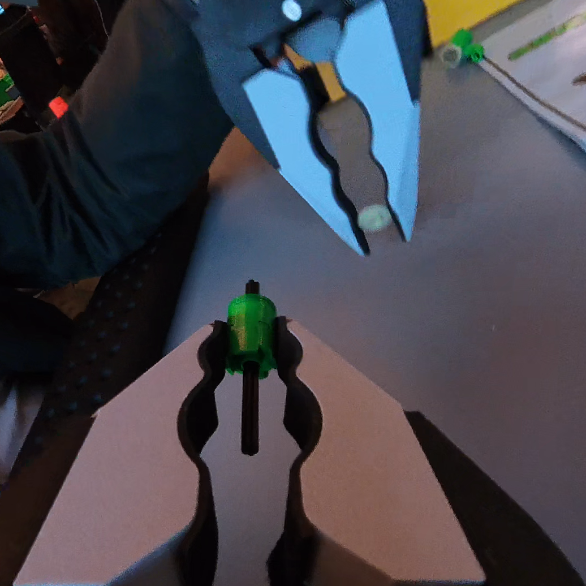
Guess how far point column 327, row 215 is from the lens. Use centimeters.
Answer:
I'd estimate 24.8 cm.
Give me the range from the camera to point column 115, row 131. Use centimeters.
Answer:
Close to 33.8 cm.
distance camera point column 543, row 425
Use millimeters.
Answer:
It's about 174 mm away.
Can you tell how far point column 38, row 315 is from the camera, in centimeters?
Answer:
Maybe 41.8 cm.
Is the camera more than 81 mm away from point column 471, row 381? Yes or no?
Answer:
yes
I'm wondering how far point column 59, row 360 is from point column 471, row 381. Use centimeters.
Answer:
36.0 cm or so.
